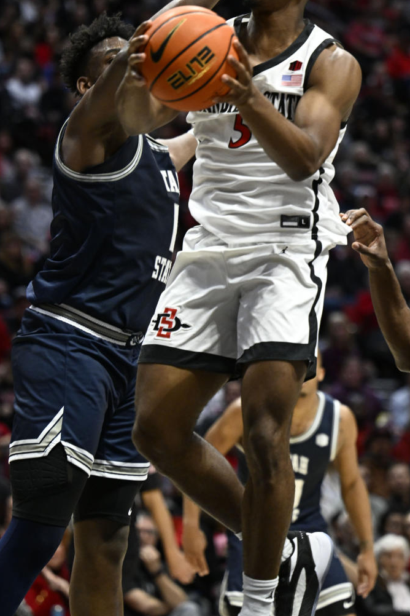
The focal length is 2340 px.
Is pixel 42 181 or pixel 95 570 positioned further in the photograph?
pixel 42 181

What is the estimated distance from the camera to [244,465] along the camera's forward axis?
13.0 m

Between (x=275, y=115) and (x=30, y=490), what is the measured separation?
1801mm

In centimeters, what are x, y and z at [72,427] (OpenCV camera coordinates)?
(-47, 43, 833)

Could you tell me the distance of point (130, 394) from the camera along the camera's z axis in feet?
29.5

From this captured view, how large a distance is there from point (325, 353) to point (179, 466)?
17803 millimetres

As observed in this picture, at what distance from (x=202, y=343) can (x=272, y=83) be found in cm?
92

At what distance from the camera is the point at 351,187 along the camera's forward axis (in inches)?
1223

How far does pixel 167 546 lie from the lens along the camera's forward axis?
14841mm

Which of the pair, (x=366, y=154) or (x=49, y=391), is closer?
(x=49, y=391)

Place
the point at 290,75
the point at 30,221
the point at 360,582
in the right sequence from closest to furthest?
the point at 290,75 < the point at 360,582 < the point at 30,221

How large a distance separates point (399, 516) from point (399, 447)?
4.89 meters

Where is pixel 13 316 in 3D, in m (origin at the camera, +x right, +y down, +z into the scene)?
(-1.85, 0.09, 22.67)

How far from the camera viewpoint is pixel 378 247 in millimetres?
8267

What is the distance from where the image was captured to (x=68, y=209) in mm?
8835

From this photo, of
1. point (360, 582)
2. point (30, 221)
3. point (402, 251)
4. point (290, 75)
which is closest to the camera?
point (290, 75)

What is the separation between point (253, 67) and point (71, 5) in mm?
22893

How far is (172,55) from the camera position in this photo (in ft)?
23.6

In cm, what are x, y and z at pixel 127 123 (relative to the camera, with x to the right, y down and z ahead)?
(-26, -61, 779)

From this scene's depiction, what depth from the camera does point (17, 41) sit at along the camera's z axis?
28704mm

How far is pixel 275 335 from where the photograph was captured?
25.4ft

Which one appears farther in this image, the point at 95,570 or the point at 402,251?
the point at 402,251

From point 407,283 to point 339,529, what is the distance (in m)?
9.65
